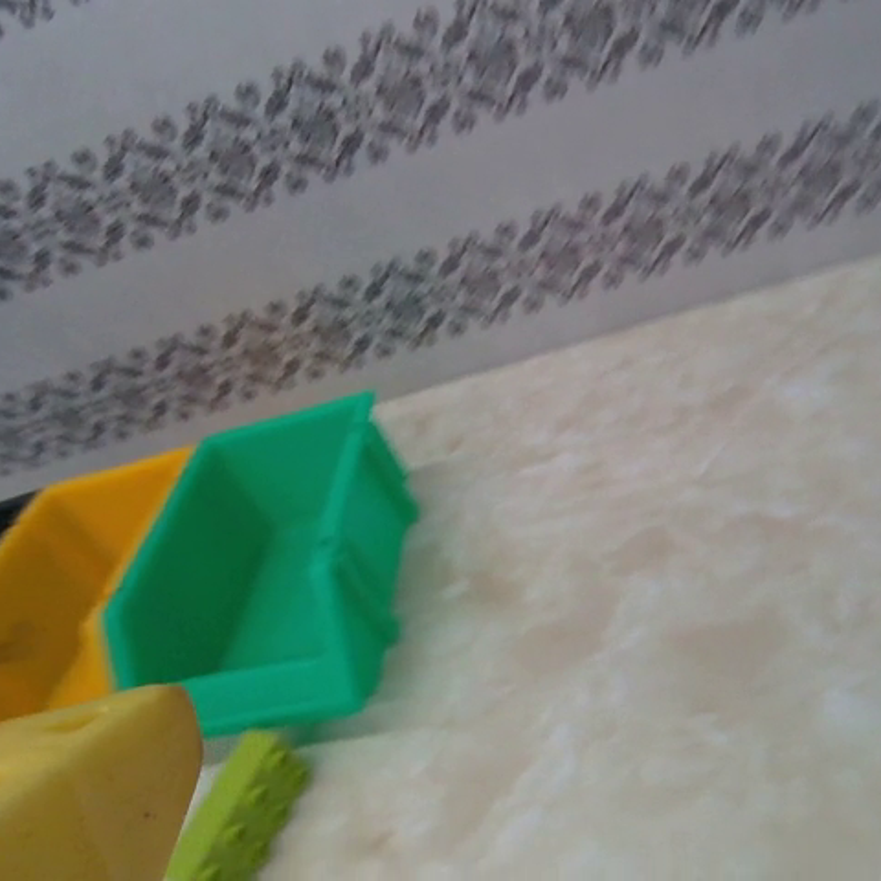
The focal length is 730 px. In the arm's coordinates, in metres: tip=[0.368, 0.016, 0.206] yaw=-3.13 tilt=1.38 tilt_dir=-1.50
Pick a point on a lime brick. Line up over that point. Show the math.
Lime brick: at (237, 817)
Spot straight below the gripper: below the picture
Offset right in the picture ≈ -0.193 m
Offset up in the picture ≈ 0.093 m
Picture right, in the arm's axes = (cos(yaw), sin(yaw)) = (cos(-3.13), sin(-3.13)) = (-1.000, -0.012)
Picture up, in the arm's axes = (-sin(yaw), cos(yaw)) = (0.012, -1.000)
Move = offset right · picture right + offset up · picture up = -0.193 · (-1.000, -0.012) + 0.093 · (0.012, -1.000) = (0.194, -0.091) m
New position = tip + move = (0.368, 0.016) + (0.194, -0.091) = (0.562, -0.075) m
Distance to move = √(0.194² + (-0.091)²) = 0.214 m
Lined up before the move (within 0.02 m)? 0.214 ≥ 0.02, so no
